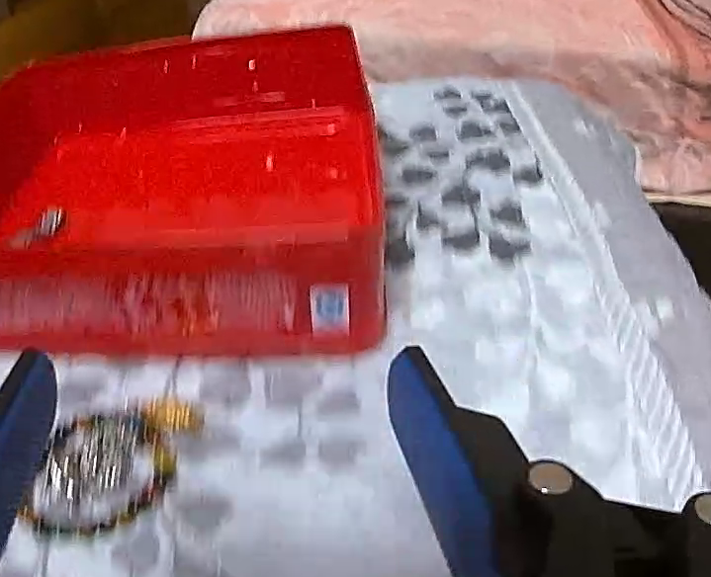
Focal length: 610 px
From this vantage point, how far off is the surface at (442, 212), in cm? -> approx. 32.8 cm
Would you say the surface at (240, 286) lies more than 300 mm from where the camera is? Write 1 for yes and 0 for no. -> 0
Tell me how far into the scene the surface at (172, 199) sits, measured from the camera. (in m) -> approx. 0.351 m
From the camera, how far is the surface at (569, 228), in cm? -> approx. 31.3 cm
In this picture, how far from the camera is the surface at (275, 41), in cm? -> approx. 38.1 cm
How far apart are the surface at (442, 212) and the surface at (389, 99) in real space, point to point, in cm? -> approx. 14.3 cm
